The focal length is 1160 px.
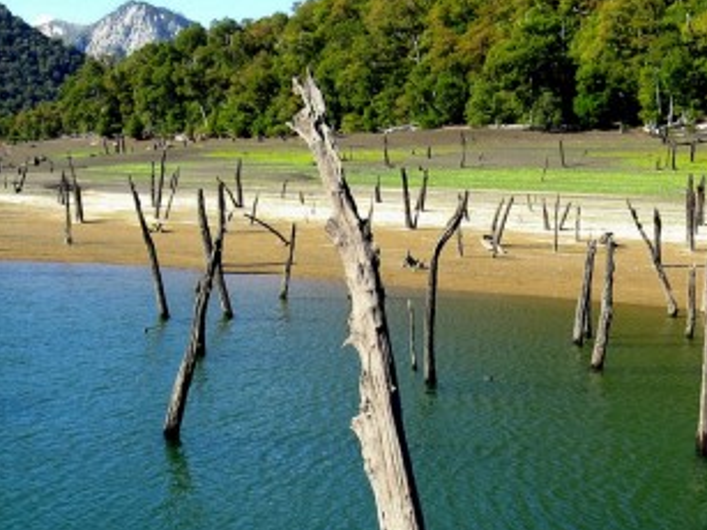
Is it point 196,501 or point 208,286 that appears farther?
point 208,286

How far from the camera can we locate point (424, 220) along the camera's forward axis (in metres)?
49.0

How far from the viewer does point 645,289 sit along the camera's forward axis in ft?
113

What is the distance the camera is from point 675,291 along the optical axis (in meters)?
33.7

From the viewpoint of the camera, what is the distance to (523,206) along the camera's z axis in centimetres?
4983

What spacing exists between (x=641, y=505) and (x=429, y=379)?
23.8ft

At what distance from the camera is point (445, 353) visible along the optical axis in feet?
87.4

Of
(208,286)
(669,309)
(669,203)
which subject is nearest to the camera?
(208,286)

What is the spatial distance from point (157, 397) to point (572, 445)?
309 inches

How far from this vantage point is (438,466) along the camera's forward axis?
17880 millimetres

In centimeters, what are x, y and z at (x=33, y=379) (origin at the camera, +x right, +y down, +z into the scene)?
(-667, 237, 2347)

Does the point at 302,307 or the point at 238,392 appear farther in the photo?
the point at 302,307

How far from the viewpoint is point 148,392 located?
2253 cm

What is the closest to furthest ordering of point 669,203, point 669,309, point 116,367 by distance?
point 116,367 → point 669,309 → point 669,203

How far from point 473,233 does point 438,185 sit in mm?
16374

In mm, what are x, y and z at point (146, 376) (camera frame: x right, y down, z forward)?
(-4381, 2361, 24053)

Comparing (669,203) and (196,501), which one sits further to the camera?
(669,203)

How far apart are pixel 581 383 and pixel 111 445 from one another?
10045 mm

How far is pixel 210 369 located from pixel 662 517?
11.5 meters

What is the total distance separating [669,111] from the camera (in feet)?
269

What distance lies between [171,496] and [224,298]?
47.6 feet

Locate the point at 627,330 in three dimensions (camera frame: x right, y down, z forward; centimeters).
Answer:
(672, 165, 2958)

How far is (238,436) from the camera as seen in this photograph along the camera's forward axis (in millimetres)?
19417
